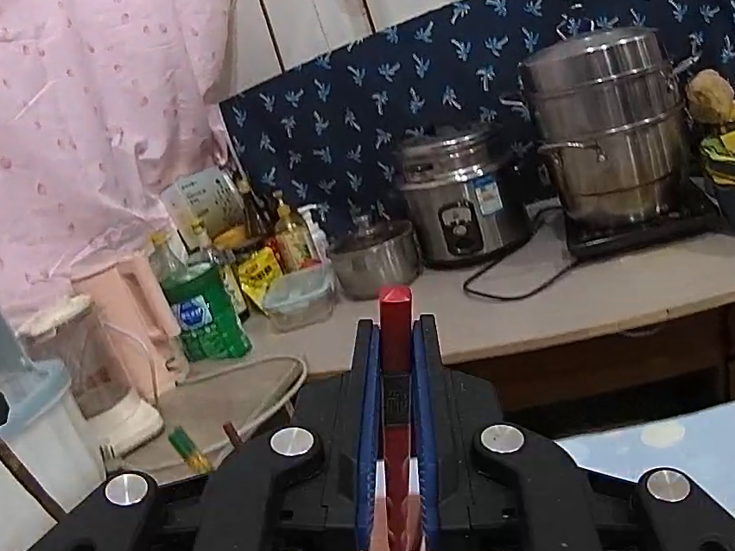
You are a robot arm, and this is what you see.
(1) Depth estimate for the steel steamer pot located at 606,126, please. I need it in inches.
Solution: Around 32.4 in.
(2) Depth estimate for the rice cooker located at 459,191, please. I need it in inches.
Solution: Around 40.0 in.
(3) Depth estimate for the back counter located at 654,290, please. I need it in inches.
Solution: Around 28.2 in.
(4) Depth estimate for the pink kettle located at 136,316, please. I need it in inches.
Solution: Around 31.6 in.
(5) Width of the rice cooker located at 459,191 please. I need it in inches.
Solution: 8.6 in wide.
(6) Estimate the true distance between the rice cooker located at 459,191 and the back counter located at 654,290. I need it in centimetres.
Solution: roughly 42.4 cm
